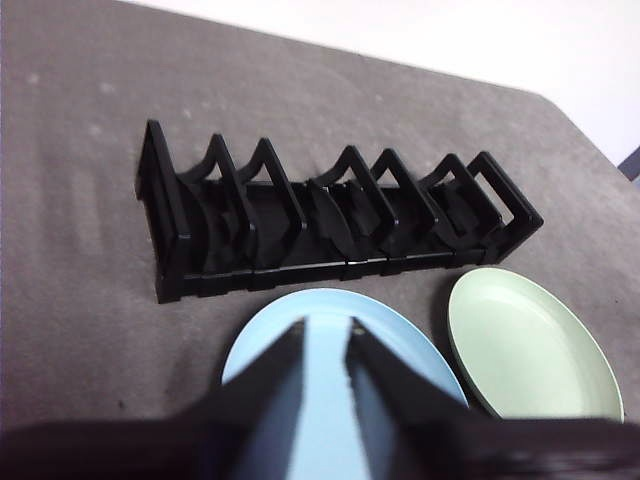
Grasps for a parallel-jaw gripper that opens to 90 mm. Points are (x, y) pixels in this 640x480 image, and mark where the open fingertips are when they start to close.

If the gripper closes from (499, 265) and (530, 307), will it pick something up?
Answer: No

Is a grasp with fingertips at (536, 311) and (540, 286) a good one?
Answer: Yes

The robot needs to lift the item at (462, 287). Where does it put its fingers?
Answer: [[534, 313], [537, 282]]

